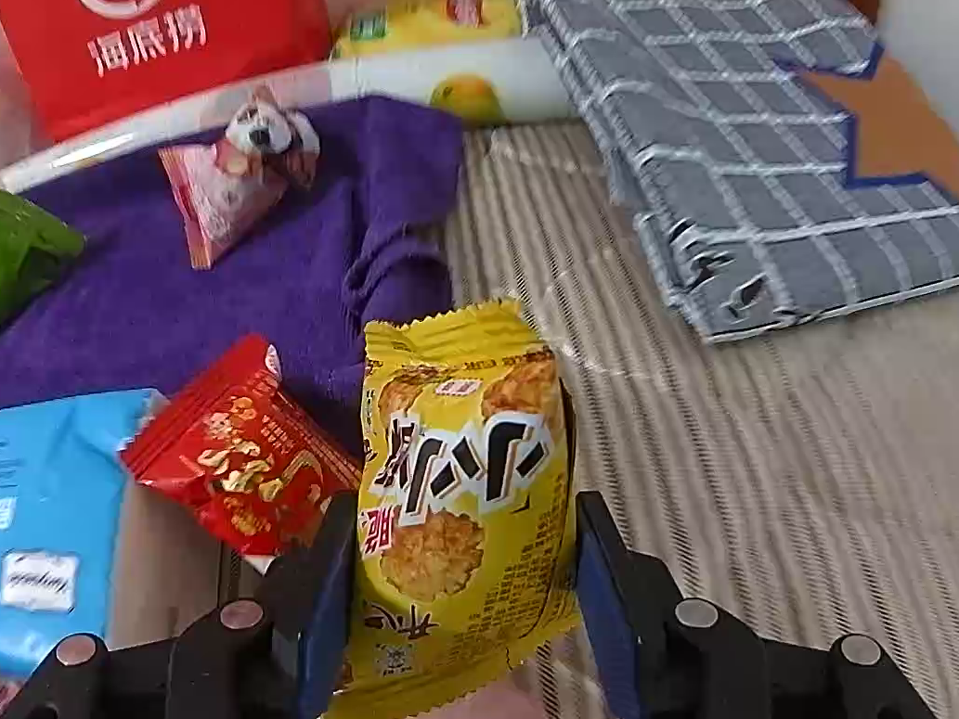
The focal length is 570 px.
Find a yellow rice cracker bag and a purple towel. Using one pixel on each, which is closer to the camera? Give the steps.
Yellow rice cracker bag: at (463, 581), depth: about 8.9 cm
Purple towel: at (97, 316), depth: about 24.5 cm
Compare the depths: 8.9 < 24.5
Closer to the camera: yellow rice cracker bag
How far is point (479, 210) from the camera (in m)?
0.279
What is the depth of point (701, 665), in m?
0.064
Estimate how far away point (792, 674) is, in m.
0.064
